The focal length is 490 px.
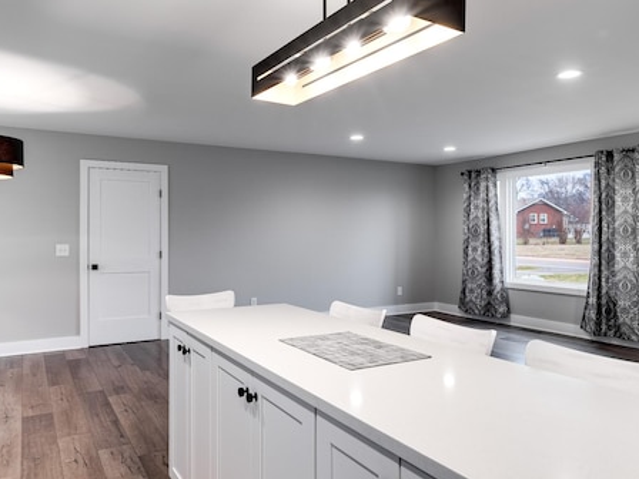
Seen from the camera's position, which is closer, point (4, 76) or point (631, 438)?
point (631, 438)

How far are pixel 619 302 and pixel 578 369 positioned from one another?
4673 mm

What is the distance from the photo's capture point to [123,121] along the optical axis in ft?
15.7

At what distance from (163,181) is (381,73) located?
333cm

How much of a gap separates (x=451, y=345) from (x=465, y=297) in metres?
5.55

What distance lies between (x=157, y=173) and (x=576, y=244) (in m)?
5.23

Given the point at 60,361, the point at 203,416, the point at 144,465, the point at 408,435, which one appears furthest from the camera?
the point at 60,361

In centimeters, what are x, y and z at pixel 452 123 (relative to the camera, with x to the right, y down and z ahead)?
(132, -116, 492)

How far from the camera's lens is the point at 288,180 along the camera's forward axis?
22.0 ft

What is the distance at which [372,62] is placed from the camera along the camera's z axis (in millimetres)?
1543

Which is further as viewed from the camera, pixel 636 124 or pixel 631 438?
pixel 636 124

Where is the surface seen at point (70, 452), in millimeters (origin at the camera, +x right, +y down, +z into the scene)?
(-1480, 1267, 2874)

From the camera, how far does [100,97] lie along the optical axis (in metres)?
3.92

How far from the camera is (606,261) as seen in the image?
569 cm

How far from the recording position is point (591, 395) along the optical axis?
134 centimetres

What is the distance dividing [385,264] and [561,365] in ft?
19.6

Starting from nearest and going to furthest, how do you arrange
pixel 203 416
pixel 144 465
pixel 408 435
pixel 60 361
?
pixel 408 435, pixel 203 416, pixel 144 465, pixel 60 361

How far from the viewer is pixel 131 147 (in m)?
5.61

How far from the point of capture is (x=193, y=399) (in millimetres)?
2158

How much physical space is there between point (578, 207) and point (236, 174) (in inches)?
170

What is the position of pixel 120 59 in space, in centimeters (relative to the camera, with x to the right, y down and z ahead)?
(-127, -115, 308)

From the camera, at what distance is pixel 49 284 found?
17.1 ft

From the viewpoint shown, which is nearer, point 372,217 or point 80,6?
point 80,6
